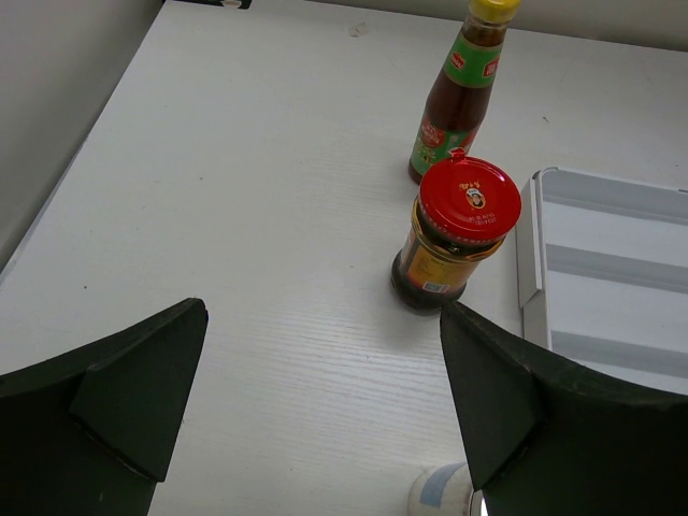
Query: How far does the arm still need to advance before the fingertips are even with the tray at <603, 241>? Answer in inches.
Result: 7.6 in
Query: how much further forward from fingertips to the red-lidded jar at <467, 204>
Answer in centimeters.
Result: 11.4 cm
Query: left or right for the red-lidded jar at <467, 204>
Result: right
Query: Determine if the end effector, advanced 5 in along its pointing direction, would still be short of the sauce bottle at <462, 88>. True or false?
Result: true
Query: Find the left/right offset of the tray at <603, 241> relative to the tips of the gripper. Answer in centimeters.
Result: right 26.5 cm
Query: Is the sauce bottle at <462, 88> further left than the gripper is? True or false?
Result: false
